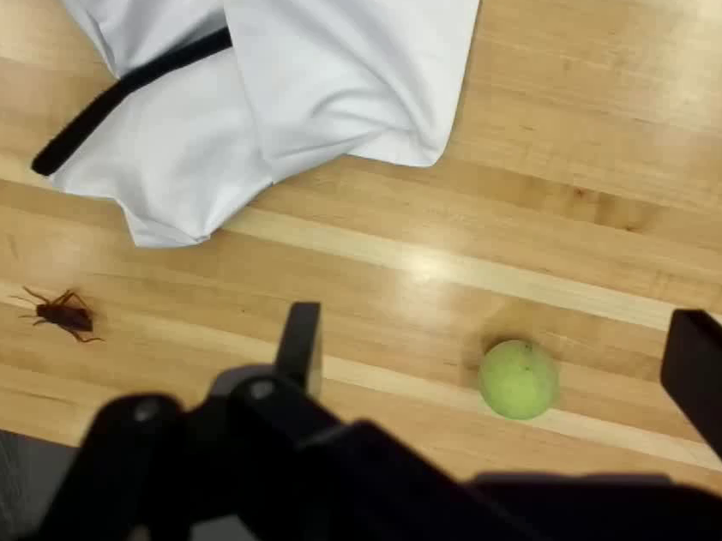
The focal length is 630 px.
Told to pick the object farther right in the photo, which should the robot choose: the dark brown toy-like insect or the green ball?
the green ball
If you numbered the green ball and the dark brown toy-like insect from left to right, which would get number 1: the dark brown toy-like insect or the green ball?
the dark brown toy-like insect
